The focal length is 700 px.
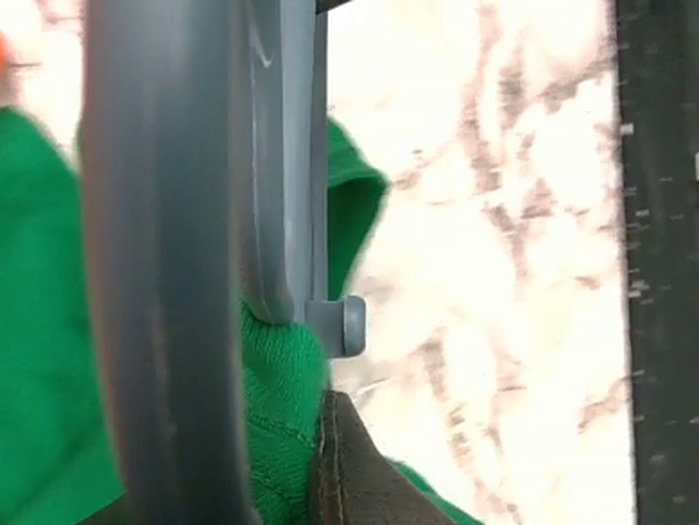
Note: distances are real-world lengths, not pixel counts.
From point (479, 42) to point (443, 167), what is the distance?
74 mm

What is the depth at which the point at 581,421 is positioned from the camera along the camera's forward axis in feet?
1.244

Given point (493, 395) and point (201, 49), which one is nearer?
point (201, 49)

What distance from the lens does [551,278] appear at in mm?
386

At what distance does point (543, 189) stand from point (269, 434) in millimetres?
318

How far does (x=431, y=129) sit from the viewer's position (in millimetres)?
383

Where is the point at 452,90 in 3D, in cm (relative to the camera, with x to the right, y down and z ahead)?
(5.5, -9.2, 38.8)

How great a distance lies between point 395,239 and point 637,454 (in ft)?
0.587

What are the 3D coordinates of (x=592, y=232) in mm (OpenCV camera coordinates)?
(133, -16, 395)

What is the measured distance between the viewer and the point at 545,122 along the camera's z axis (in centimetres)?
39.8

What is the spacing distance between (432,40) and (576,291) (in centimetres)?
15.6

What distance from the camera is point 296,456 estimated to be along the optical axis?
0.100 m

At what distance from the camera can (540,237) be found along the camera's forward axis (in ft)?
1.273

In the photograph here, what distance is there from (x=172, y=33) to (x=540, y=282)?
361mm

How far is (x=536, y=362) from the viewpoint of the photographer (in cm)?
37.8

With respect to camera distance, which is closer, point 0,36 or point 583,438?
point 0,36

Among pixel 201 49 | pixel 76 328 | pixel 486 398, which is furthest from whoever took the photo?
pixel 486 398

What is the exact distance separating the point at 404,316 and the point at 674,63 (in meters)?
0.219

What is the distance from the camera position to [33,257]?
0.325 metres

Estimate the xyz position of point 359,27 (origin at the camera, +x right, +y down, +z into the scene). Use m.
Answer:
(0.005, -0.123, 0.381)

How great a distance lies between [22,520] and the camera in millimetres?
304

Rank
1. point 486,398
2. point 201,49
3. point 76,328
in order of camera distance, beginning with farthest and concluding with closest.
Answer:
point 486,398
point 76,328
point 201,49

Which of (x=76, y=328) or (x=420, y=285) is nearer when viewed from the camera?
(x=76, y=328)
